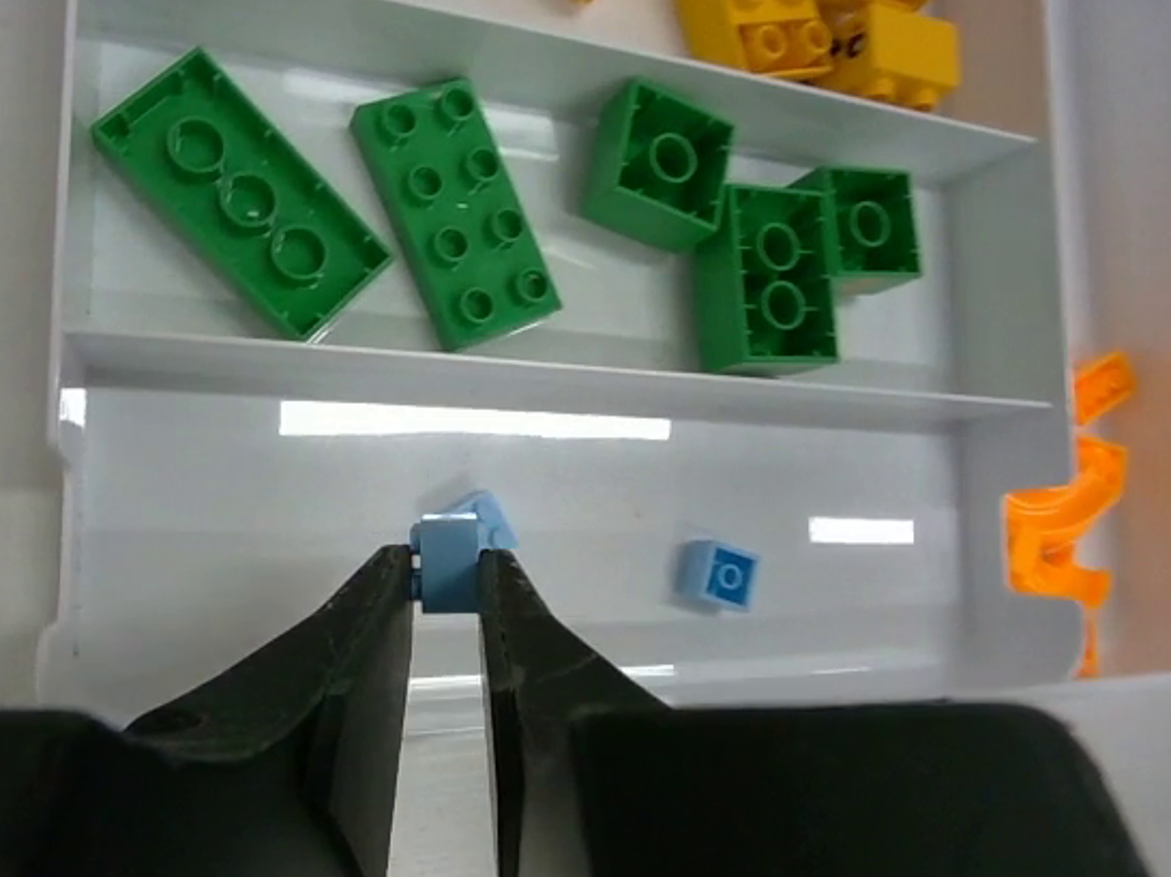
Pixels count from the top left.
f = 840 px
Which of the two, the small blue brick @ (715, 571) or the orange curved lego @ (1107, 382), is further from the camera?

I'd go with the orange curved lego.

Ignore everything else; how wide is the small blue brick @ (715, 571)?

Somewhere near 1.9cm.

